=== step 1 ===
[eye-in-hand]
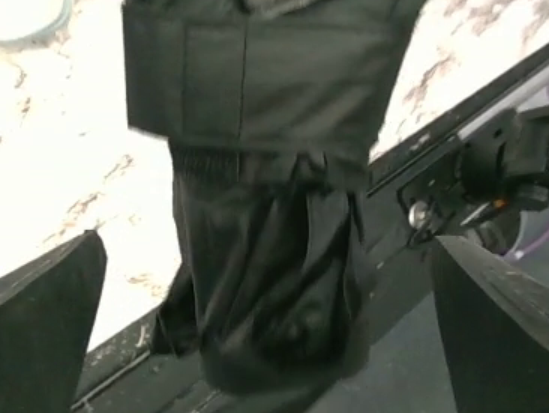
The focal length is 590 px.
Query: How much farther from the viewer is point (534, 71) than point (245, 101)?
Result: Point (534, 71) sits deeper in the scene than point (245, 101), by 56.1 centimeters.
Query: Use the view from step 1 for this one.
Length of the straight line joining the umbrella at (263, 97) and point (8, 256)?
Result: A straight line from the umbrella at (263, 97) to point (8, 256) would be 36.4 centimeters long.
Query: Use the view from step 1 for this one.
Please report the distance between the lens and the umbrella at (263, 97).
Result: The camera sees the umbrella at (263, 97) at a depth of 13.2 centimeters.
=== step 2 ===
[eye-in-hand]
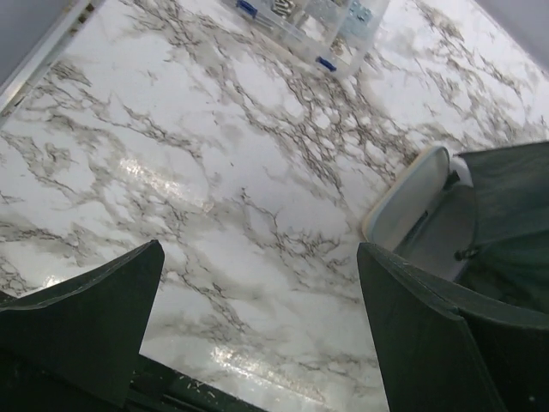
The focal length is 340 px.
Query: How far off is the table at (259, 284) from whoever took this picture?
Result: From where the picture was taken, the table at (259, 284) is about 41.3 centimeters away.
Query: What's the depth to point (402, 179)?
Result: The z-distance from the camera to point (402, 179) is 44.5 centimeters.
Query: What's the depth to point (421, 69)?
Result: Looking through the camera, point (421, 69) is about 51.7 centimeters away.
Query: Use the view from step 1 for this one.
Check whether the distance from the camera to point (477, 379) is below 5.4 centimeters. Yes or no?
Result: No
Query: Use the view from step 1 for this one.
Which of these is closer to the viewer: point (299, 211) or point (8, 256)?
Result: Of point (8, 256) and point (299, 211), the one nearer the lens is point (299, 211).
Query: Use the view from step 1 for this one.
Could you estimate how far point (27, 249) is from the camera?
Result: The camera is separated from point (27, 249) by 44.2 centimeters.
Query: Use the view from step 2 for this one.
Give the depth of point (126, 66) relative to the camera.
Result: The range from the camera to point (126, 66) is 38.4 centimeters.
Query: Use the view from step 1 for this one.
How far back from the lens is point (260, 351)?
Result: The scene depth at point (260, 351) is 15.0 centimeters.
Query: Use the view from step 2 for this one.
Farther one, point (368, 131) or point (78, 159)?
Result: Of the two, point (368, 131) and point (78, 159), the farther is point (368, 131).
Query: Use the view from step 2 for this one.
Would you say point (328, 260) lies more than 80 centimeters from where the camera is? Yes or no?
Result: No
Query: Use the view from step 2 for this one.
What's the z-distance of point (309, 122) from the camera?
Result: The depth of point (309, 122) is 45.0 centimeters.
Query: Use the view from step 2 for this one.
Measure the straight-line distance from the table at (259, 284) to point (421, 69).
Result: Straight-line distance, the table at (259, 284) to point (421, 69): 40.8 centimeters.
